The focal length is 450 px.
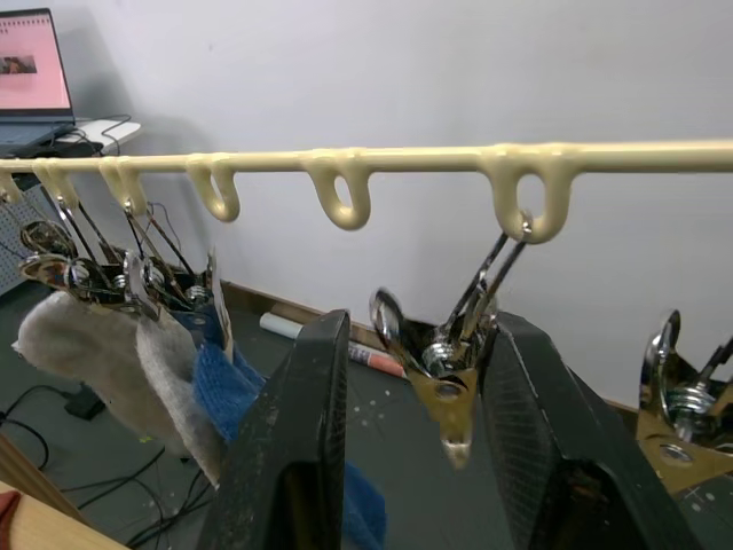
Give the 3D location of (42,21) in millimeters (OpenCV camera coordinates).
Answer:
(-722, -554, 983)

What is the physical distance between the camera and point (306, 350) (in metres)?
0.079

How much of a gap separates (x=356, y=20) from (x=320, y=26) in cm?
7.3

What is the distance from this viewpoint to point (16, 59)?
1017 mm

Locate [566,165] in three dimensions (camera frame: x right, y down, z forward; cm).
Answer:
(3.5, -1.8, 7.8)

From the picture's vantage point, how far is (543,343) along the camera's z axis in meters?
0.079

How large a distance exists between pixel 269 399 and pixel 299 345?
14 millimetres

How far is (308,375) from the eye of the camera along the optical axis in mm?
72

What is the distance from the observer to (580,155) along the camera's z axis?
77mm

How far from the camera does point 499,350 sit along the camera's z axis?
8.5 cm

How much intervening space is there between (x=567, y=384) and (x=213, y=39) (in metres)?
1.009

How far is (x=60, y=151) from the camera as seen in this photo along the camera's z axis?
36.52 inches

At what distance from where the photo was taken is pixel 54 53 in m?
0.994

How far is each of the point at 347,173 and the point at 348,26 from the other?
79.2cm

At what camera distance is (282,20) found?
81.0 cm

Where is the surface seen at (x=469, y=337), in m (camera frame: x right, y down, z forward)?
(0.021, 0.014, 0.093)

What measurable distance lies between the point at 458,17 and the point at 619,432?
30.35 inches
